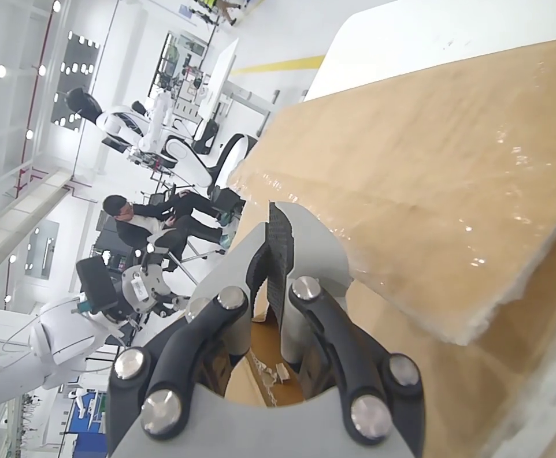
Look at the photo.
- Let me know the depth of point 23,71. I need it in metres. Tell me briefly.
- 4.99 m from the camera.
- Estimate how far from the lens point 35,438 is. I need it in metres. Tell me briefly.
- About 4.57 m.
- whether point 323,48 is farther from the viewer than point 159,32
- no
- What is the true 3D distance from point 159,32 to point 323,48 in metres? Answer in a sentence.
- It's about 5.73 m.
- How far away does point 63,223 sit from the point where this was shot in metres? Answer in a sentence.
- That's 5.73 m.
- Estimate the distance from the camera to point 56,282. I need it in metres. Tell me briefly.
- Close to 5.82 m.
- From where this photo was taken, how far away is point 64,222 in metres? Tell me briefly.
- Estimated at 5.74 m.
